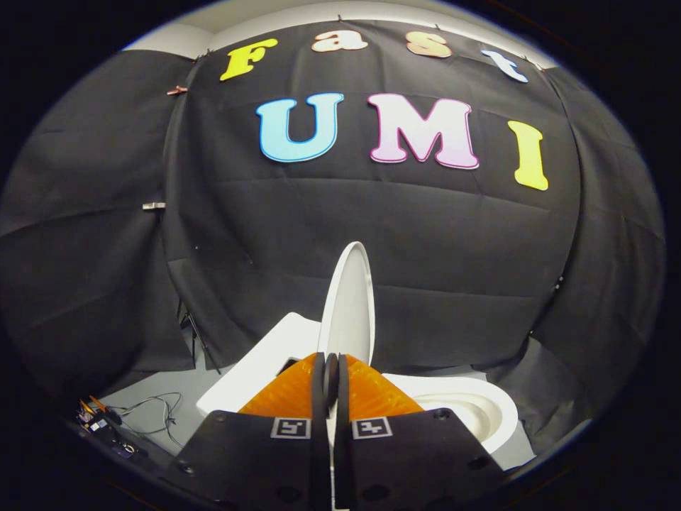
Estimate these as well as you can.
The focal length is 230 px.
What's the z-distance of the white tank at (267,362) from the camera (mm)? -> About 409 millimetres from the camera.
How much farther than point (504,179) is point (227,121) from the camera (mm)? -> Something like 94 millimetres.
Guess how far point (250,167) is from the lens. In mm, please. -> It's 769 millimetres away.
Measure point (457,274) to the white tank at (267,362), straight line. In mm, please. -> Somewhere around 719 millimetres.
